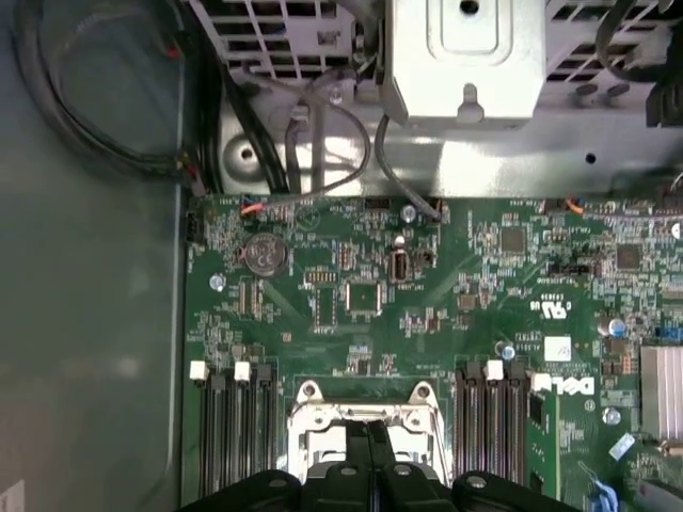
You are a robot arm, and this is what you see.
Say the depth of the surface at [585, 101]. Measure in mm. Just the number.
226
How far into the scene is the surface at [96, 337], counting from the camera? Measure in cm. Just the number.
14.0
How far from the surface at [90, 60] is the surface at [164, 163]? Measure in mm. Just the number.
41
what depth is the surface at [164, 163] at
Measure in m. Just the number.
0.162
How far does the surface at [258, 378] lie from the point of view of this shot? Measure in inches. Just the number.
7.5
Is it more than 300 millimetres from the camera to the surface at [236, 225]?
Nope.
